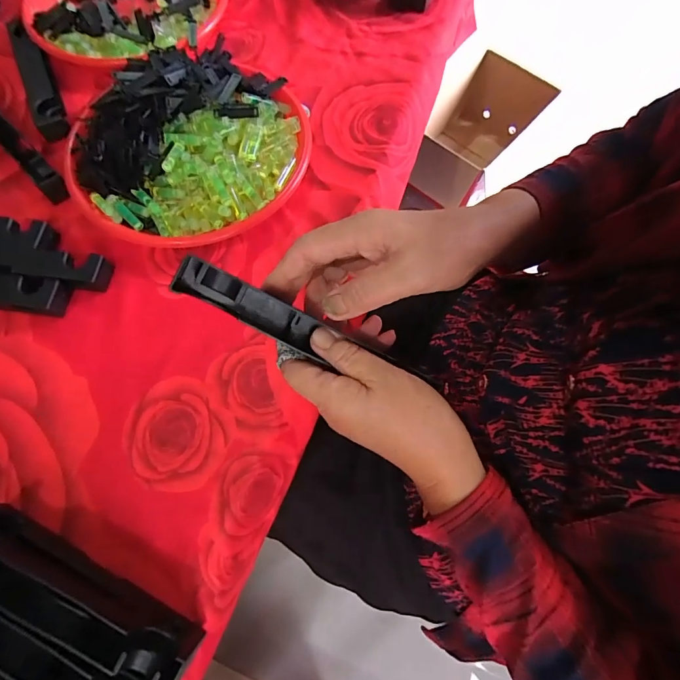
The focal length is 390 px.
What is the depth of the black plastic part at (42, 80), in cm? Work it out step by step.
Opposite edges: (17, 17), (57, 141)
True size: about 15.7 cm
Apparent size = sqrt((57 - 17)^2 + (141 - 17)^2) = 130 px
Distance from the camera = focal length * true size / apparent size = 390 * 15.7 / 130 = 47.1 cm
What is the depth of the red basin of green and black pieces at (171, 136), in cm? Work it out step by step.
Opposite edges: (66, 147), (311, 147)
True size: about 25.9 cm
Apparent size = 311 - 66 = 245 px
Distance from the camera = focal length * true size / apparent size = 390 * 25.9 / 245 = 41.2 cm
